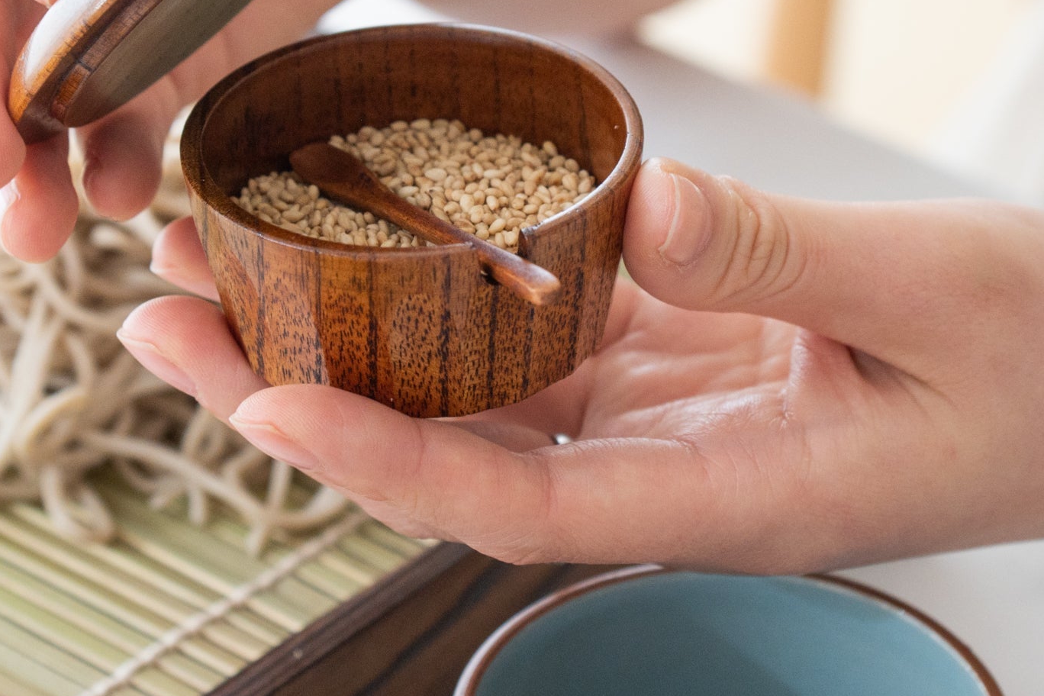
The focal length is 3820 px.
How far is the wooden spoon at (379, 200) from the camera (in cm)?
57.8
